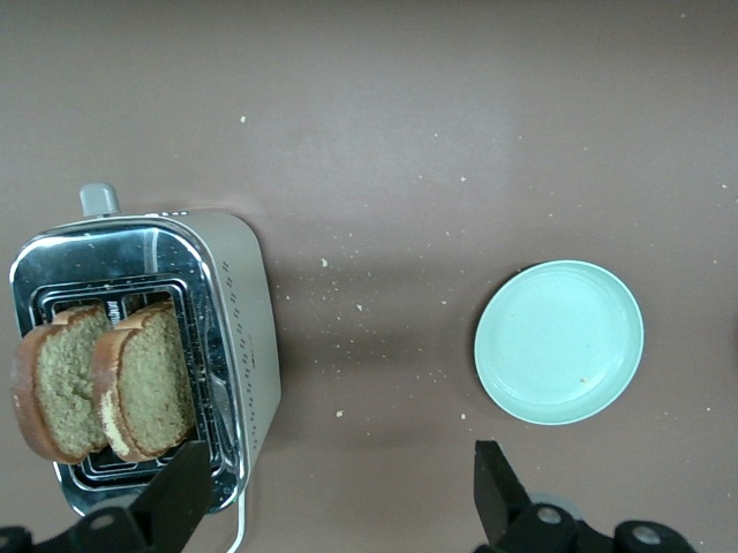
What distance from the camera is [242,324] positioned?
379 mm

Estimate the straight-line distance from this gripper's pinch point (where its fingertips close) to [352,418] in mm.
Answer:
394

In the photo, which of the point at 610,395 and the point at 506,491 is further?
the point at 610,395

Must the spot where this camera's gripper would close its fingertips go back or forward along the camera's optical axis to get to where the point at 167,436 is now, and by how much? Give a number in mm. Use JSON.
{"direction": "forward", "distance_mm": 172}

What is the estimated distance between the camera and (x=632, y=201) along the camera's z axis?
0.508m

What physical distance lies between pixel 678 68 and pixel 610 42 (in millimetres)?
82

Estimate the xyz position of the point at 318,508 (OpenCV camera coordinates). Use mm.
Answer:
(-68, 289, 564)

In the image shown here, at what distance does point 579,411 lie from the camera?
0.539m

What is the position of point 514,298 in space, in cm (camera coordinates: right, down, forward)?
(16.5, 2.0, 51.8)

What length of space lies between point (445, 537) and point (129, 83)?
0.657 meters

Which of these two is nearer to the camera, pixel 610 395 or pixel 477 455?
pixel 477 455

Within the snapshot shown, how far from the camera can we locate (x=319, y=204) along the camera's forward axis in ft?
1.633

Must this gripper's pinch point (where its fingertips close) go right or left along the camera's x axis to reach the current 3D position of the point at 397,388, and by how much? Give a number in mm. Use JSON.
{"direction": "right", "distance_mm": 40}

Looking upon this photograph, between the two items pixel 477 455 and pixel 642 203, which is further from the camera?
pixel 642 203

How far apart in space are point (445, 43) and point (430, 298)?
278mm

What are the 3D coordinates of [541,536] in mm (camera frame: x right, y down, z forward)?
(37, 55, 96)

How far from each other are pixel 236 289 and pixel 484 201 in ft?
0.947

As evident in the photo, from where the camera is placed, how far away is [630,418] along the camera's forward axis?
55.6 centimetres

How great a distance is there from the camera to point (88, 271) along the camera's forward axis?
12.60 inches

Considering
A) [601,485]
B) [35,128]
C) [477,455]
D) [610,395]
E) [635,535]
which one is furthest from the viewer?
[601,485]

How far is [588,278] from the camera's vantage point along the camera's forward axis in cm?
51.2

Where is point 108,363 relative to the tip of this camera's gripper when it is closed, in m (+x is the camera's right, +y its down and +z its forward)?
(-0.161, -0.009, 0.124)

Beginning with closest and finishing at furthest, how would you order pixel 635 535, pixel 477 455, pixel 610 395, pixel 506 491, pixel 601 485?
pixel 635 535
pixel 506 491
pixel 477 455
pixel 610 395
pixel 601 485

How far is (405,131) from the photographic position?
0.487m

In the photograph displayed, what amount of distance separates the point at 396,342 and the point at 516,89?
1.025 ft

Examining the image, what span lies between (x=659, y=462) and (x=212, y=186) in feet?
2.115

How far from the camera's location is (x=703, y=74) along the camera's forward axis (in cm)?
48.6
